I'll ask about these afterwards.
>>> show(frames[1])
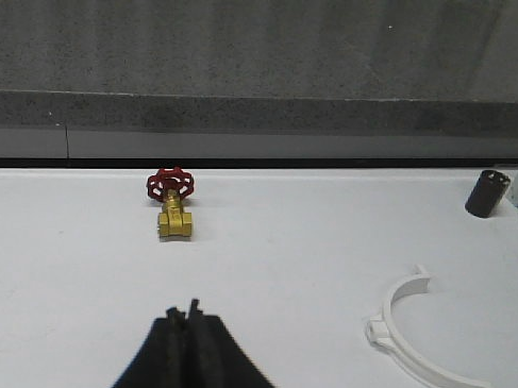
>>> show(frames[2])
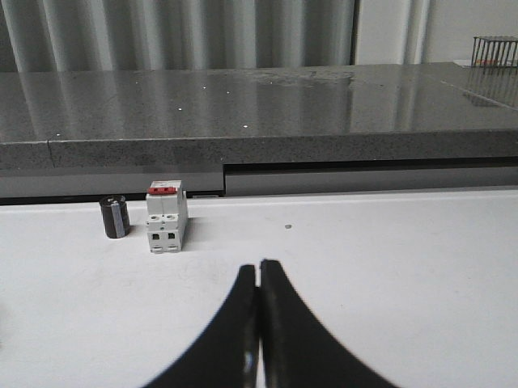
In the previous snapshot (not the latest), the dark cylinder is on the right.
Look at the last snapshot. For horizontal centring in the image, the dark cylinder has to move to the right.
